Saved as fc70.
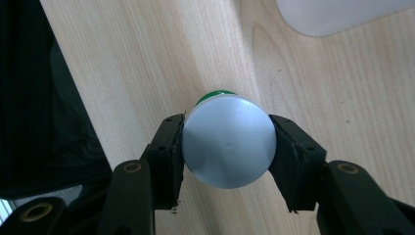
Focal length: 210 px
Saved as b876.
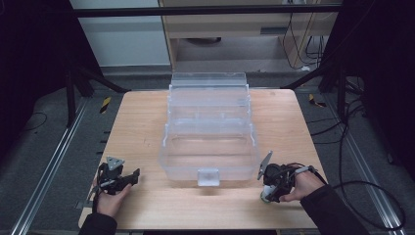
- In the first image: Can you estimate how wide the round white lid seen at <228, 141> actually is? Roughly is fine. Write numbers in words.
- Four centimetres.
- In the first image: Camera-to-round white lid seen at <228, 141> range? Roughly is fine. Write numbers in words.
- Nine centimetres.
